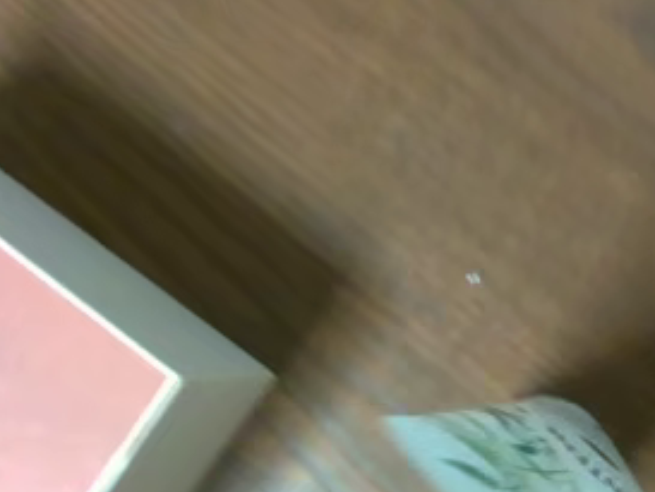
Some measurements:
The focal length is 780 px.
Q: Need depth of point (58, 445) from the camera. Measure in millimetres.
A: 344 millimetres
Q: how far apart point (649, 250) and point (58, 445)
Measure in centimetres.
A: 25.6 centimetres
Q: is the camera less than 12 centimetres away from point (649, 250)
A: no
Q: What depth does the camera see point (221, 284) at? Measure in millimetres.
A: 339 millimetres
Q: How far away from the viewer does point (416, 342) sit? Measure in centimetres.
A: 31.6 centimetres
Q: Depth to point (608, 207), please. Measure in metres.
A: 0.305 metres
